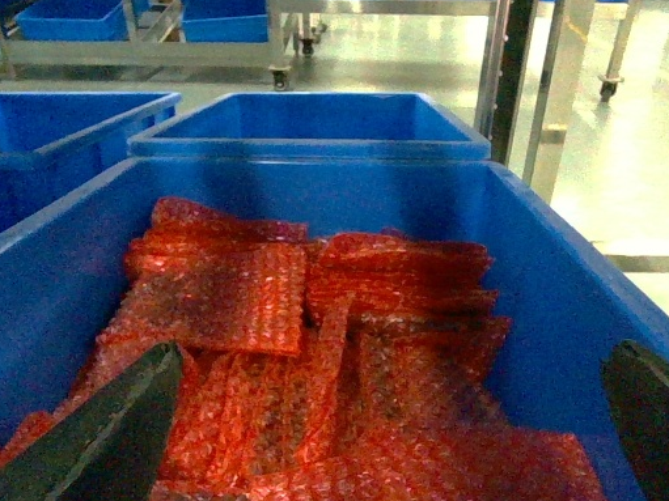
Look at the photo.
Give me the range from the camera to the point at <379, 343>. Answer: 378 mm.
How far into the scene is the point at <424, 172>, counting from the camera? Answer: 485 mm.
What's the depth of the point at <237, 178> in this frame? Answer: 486 mm.
